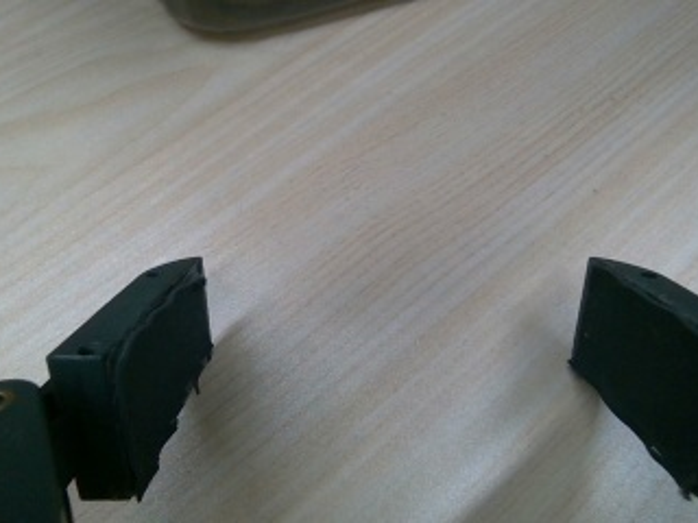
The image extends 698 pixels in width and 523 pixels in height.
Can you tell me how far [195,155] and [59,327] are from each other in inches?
2.21

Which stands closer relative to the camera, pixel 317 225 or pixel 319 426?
pixel 319 426

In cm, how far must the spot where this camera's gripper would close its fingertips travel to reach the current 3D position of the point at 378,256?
1.0

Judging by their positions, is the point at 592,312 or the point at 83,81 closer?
the point at 592,312

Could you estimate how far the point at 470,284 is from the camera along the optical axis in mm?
113

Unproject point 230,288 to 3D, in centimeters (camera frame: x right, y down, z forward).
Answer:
(-2.8, 0.7, 11.4)

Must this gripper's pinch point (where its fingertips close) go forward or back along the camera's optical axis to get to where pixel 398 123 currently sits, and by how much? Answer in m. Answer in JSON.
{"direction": "forward", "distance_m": 0.023}

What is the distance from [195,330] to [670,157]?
131mm

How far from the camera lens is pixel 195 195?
0.415 feet

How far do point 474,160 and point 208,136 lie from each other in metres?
0.07

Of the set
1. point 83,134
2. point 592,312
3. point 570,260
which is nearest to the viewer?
point 592,312

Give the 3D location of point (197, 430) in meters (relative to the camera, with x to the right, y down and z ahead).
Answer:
(-0.032, 0.035, 0.099)

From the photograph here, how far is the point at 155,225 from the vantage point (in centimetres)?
12.2

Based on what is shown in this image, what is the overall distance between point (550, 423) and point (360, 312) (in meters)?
0.05

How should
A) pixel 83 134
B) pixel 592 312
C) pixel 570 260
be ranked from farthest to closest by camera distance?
pixel 83 134 > pixel 570 260 > pixel 592 312

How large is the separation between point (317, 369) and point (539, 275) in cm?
5.7

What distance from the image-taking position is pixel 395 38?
0.503 feet

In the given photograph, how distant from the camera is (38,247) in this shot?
0.12 meters

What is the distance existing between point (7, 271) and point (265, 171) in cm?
6.9

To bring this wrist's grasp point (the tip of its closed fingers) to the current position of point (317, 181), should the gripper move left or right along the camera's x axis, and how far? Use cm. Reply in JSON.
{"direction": "left", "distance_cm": 1.9}

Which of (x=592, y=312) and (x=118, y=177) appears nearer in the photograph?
(x=592, y=312)

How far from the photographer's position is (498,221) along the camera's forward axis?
12.1 centimetres

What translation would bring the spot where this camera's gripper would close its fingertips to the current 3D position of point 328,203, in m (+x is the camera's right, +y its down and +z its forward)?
(-0.016, -0.023, 0.011)

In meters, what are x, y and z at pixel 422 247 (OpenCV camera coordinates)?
(0.018, -0.004, 0.118)

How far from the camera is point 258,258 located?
117 millimetres

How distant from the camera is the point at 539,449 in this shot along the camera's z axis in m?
0.10

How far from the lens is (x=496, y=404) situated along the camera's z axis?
0.10 metres
